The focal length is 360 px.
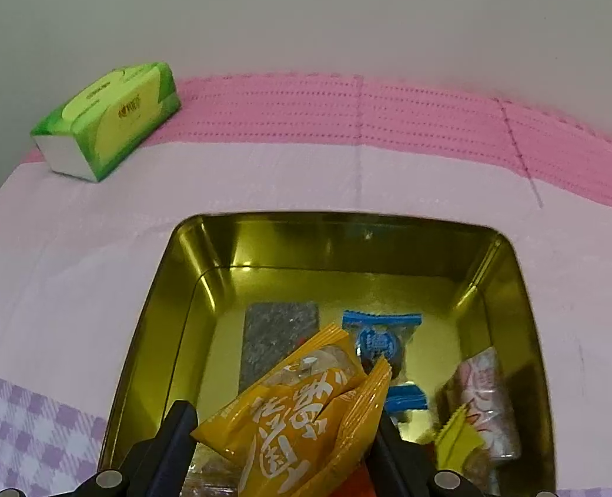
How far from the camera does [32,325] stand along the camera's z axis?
19.8cm

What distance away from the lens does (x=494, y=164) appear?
28.0cm

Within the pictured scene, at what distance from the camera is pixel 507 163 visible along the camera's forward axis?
11.09 inches

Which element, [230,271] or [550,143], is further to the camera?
[550,143]

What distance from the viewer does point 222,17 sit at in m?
0.349

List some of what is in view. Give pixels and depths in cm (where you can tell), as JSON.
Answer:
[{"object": "crinkled orange foil snack packet", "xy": [296, 434]}, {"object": "gold rectangular tin", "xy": [518, 292], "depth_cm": 14.8}]

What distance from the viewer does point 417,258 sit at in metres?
0.194

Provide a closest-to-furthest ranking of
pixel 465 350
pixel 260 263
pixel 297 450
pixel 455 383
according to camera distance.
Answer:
pixel 297 450
pixel 455 383
pixel 465 350
pixel 260 263

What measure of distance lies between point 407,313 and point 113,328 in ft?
0.571

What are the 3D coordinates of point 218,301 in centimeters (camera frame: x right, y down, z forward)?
(-5.0, 3.0, 20.2)

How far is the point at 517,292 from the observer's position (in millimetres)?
150

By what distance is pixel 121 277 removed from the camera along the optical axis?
0.219m

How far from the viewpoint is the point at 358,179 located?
26.7 centimetres

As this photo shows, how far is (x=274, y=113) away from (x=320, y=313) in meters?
0.231

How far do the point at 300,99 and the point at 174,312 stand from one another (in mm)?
271

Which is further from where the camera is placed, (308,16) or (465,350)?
(308,16)

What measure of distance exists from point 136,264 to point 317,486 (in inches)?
7.73

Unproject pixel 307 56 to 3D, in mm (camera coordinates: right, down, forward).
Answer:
(6, -223, 376)
